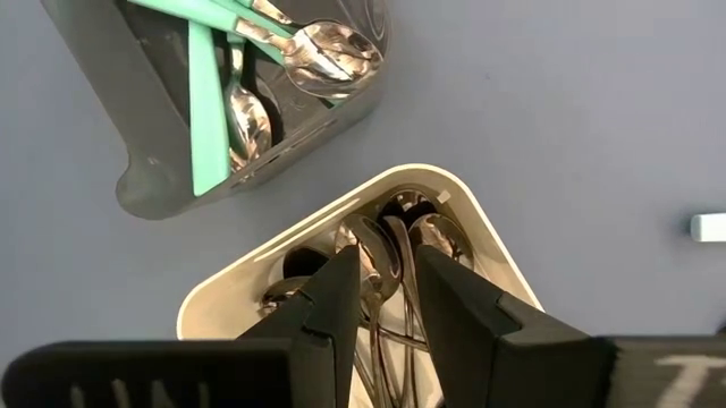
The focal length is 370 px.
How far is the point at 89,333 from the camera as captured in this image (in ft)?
0.839

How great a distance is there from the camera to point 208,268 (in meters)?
0.240

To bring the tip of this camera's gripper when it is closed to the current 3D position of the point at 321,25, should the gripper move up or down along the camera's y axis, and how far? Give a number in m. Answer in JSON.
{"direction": "up", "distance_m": 0.106}

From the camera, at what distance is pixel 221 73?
8.17 inches

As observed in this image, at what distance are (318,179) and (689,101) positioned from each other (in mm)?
208

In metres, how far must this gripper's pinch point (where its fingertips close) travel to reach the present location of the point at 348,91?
0.100

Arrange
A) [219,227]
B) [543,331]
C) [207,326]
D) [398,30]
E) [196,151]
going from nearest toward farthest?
[543,331] → [207,326] → [196,151] → [398,30] → [219,227]

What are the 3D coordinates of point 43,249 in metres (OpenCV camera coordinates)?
(-0.224, 0.032, 0.257)

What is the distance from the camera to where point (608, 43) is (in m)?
0.200

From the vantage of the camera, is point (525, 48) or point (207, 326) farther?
point (525, 48)

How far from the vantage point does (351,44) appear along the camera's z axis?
0.175 metres

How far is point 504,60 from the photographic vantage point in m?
0.208

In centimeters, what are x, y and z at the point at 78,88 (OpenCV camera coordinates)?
(-19.1, -7.7, 24.6)

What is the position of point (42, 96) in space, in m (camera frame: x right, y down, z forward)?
(-0.218, -0.073, 0.250)

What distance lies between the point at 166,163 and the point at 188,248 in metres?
0.057

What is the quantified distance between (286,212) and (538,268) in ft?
0.501

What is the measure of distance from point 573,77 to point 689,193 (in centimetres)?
8.8

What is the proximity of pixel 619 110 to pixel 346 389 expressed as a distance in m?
0.210

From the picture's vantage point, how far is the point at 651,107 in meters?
0.199

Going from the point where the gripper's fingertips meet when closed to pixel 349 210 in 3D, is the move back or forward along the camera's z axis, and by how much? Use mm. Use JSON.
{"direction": "forward", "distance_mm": 77}

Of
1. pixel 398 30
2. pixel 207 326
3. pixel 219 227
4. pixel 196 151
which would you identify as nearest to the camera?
pixel 207 326

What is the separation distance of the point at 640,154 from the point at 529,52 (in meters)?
0.083

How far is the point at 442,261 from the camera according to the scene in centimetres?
9.4

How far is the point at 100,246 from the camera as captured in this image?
250 mm

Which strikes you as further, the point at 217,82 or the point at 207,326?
the point at 217,82

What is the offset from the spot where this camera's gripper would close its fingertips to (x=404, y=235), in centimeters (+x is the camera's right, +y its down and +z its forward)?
(1.2, -0.2, 8.8)
